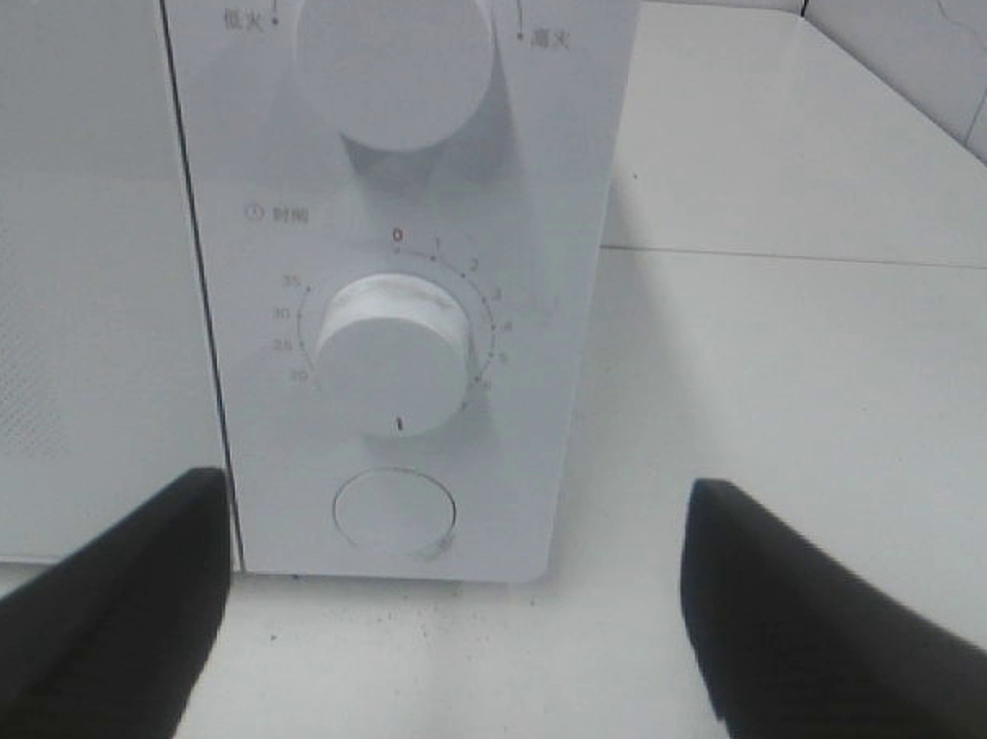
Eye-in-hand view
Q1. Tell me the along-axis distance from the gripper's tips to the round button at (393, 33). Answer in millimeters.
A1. Approx. 54 mm.

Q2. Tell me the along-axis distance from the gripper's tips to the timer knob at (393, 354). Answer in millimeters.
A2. Approx. 69 mm.

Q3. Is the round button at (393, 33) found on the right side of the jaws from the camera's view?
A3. Nope.

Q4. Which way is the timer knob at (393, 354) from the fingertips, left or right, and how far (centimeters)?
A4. Left 1.5 cm.

